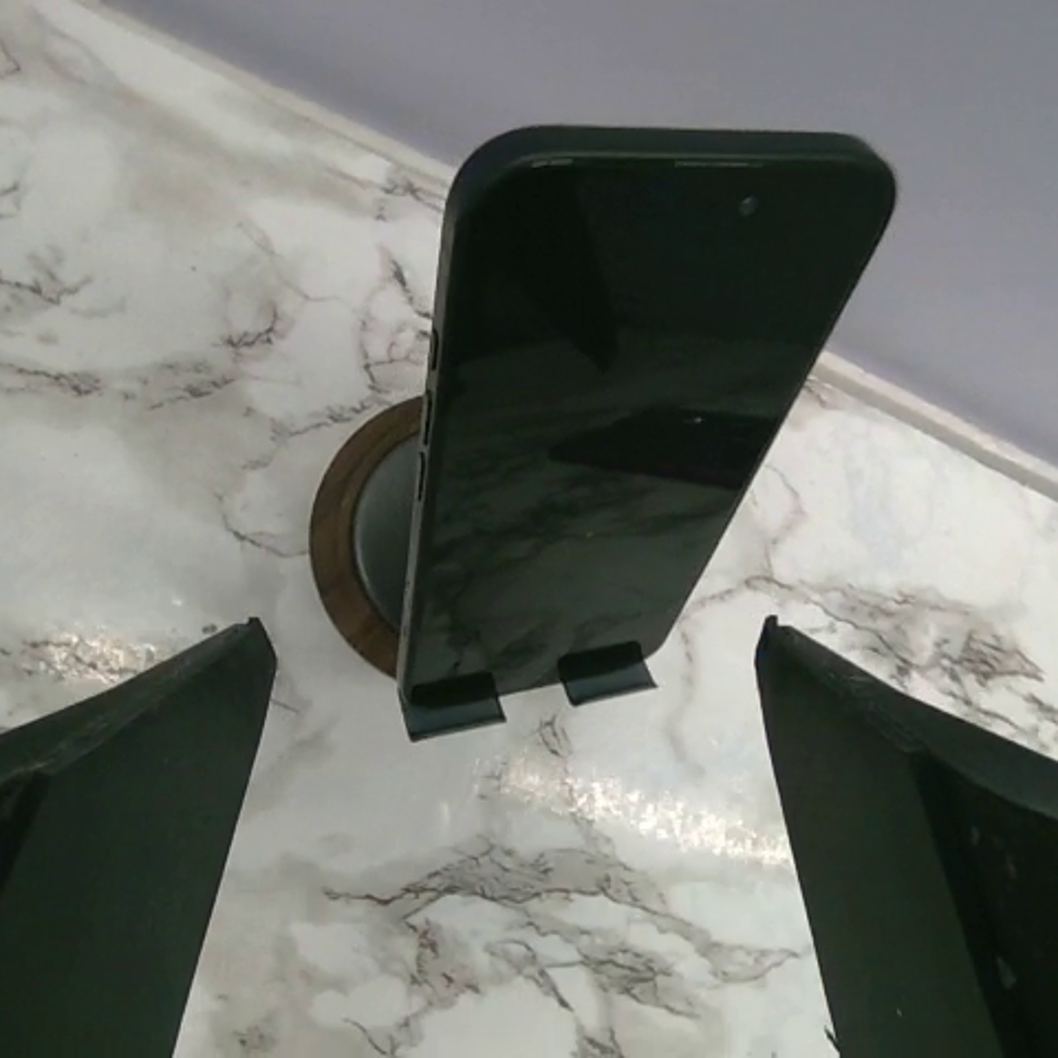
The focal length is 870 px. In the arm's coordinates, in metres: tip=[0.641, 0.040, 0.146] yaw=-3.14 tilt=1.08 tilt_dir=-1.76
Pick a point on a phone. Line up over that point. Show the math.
Phone: pixel (642, 292)
Going straight down, the gripper lands at: (444, 659)
Gap right in the picture ≈ 0.009 m
Gap up in the picture ≈ 0.051 m
Picture right, in the arm's axes = (cos(yaw), sin(yaw)) = (cos(-3.14), sin(-3.14)) = (-1.000, -0.002)
Picture up, in the arm's axes = (-sin(yaw), cos(yaw)) = (0.002, -1.000)
Move = gap right * picture right + gap up * picture up = 0.009 * (-1.000, -0.002) + 0.051 * (0.002, -1.000) = (-0.009, -0.051) m
Target = tip + move = (0.641, 0.040) + (-0.009, -0.051) = (0.632, -0.011) m
Length of the move = sqrt((-0.009)^2 + (-0.051)^2) = 0.052 m
Lined up before the move (within 0.02 m)? 0.052 >= 0.02, so no
